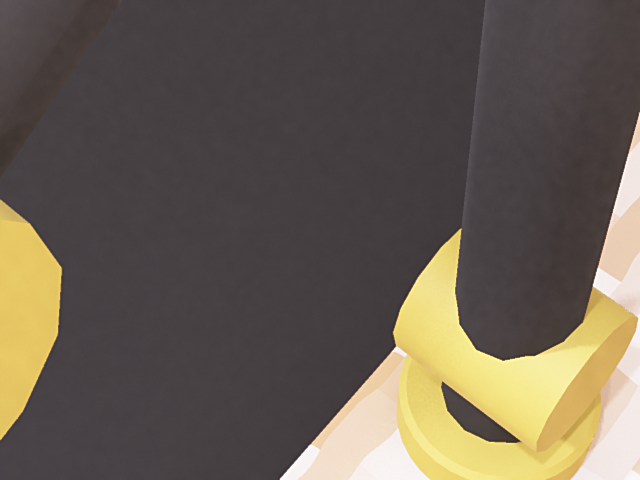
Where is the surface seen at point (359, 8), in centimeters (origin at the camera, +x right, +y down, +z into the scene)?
(5.8, -34.3, 211.7)

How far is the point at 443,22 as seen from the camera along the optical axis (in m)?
2.10

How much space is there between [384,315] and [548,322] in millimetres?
1124

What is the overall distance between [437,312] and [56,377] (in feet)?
3.58

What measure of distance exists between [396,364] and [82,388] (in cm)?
94.5

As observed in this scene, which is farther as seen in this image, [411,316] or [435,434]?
[435,434]

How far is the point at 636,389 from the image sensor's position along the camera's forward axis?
86.8 cm

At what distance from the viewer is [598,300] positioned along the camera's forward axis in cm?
74.1

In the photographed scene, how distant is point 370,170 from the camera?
1947mm

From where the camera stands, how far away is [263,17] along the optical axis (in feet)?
6.90

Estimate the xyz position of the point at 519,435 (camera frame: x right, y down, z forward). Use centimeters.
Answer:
(10.5, 10.3, 75.0)

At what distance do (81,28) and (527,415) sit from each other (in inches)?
20.03

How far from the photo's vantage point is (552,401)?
28.30 inches

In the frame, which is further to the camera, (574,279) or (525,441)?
(525,441)

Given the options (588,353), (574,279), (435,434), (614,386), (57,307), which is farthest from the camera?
(614,386)

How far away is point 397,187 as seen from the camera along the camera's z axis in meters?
1.93

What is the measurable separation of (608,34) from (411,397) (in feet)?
1.17

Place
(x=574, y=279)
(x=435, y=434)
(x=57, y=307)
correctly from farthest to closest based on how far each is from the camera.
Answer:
1. (x=435, y=434)
2. (x=574, y=279)
3. (x=57, y=307)

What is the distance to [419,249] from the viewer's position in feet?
6.15

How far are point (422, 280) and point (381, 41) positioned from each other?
1.37 metres

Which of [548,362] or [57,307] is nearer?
[57,307]

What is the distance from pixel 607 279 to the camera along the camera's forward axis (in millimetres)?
913

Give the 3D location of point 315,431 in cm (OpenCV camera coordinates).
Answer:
(-0.5, 23.1, 172.3)
